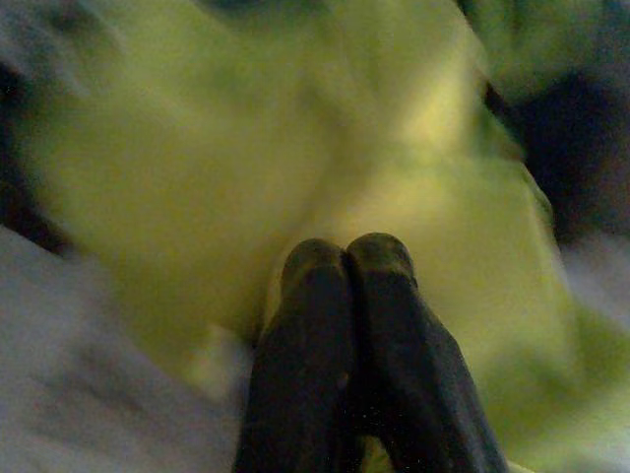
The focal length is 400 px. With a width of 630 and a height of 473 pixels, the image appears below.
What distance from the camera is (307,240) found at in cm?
9.5

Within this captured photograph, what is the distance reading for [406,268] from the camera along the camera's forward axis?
0.262ft

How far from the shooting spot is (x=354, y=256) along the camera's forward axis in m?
0.085

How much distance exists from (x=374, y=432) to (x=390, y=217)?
6.2cm

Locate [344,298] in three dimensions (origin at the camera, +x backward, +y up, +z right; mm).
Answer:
(-66, -10, 4)

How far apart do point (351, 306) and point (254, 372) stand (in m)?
0.019

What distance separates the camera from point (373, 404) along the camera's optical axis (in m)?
0.060

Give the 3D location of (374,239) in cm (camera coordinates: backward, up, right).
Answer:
(-9.1, -0.1, 1.3)

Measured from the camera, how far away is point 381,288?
70 mm

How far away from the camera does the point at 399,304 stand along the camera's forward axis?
6.6 centimetres

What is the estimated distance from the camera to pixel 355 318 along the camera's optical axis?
6.7 centimetres

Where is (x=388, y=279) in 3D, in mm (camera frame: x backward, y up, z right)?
(-72, -8, 12)

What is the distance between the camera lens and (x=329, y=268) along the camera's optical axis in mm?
72

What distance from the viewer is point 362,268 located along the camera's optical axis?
0.077 metres
